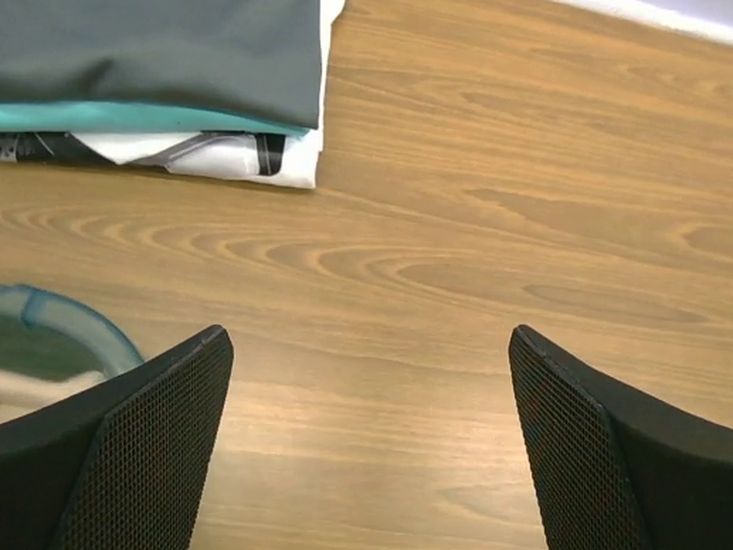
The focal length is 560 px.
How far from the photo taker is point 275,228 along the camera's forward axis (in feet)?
1.294

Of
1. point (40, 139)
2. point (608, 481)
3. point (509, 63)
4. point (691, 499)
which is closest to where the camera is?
point (691, 499)

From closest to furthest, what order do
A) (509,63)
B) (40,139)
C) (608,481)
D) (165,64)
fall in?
(608,481) < (165,64) < (40,139) < (509,63)

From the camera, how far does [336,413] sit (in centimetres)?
35.5

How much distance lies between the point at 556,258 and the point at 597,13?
277 mm

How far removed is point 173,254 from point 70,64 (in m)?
0.127

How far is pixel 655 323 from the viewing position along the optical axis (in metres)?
0.413

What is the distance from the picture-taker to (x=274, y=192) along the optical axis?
1.326ft

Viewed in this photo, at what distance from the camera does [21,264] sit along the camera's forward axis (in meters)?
0.360

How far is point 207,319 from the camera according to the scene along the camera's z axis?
0.364 m

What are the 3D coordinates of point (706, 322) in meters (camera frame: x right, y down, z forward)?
(0.266, 0.037, 0.420)

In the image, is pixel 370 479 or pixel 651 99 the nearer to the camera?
pixel 370 479

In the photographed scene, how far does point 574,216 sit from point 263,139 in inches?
9.75

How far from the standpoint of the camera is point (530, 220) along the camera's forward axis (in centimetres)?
42.9

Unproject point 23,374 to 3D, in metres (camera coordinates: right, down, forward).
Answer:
(-0.172, 0.050, 0.284)

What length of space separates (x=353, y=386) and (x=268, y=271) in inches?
3.81

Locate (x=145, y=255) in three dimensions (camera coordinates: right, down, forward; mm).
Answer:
(-146, -13, 373)

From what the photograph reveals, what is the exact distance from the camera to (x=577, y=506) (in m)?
0.097

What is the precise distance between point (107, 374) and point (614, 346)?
0.334 meters

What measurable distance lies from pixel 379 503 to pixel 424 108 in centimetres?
30.1

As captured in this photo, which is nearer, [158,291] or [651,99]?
[158,291]

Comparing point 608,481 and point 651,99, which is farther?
point 651,99

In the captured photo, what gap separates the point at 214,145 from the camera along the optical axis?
0.374m
